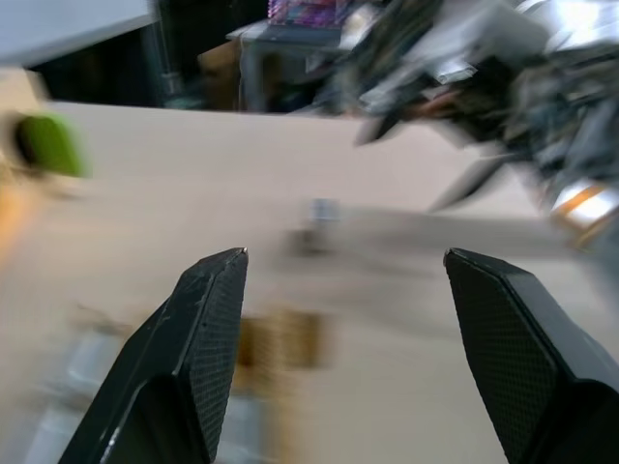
<question>From the viewpoint of this shot, is point x=15, y=145 under 59 centimetres away?</question>
<answer>Yes</answer>
<question>what is distance of point x=190, y=281 to the camera
Measure in cm. Round it. Leave out the unit.</question>
<answer>8</answer>
<question>Compute the depth of point x=178, y=322 in camera coordinates. Measure in cm. Round it. Leave out the unit.</question>
<answer>7</answer>
<question>Is it more than 10 centimetres from the camera to point x=163, y=327?</question>
<answer>No</answer>
<question>Please report the distance between the lens and point x=21, y=126. Measure in cm. Round it. Leave out the unit.</question>
<answer>39</answer>
<question>Does point x=477, y=269 lie beyond 6.2 centimetres of the camera?</question>
<answer>Yes</answer>
